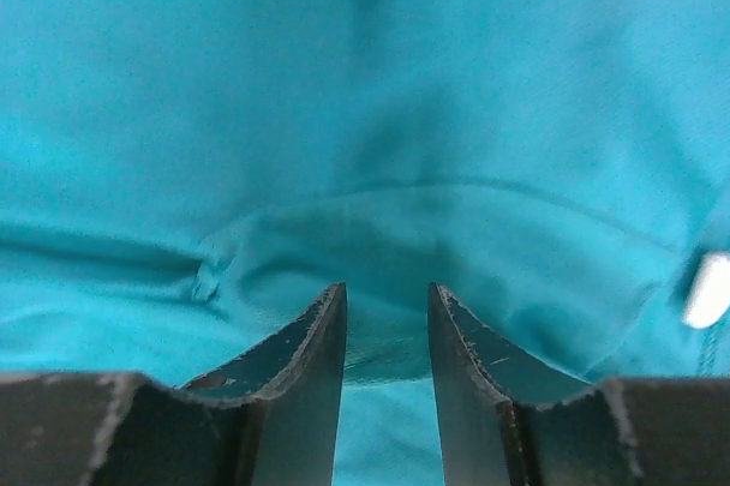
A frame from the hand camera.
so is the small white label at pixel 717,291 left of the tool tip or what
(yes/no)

no

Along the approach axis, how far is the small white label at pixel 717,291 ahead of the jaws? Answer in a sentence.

Projected onto the approach axis, the distance from the fingertips to the small white label at pixel 717,291 comes to 0.8 centimeters.

